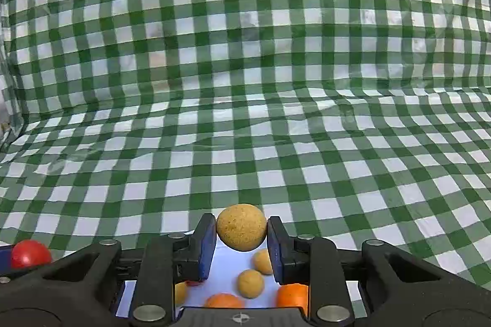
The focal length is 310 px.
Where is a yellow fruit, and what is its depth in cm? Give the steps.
Location: (241, 224)
Edges: (241, 204), (241, 251)
Size in the image = 251 - 204 = 47 px
Real size ≈ 2.2 cm
Depth = focal length · real size / size in the image = 310 · 2.2 / 47 = 14.5 cm
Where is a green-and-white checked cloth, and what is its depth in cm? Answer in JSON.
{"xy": [329, 62], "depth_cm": 60.0}
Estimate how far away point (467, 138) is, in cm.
46.0
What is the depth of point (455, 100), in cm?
54.7
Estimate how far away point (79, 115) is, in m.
0.59
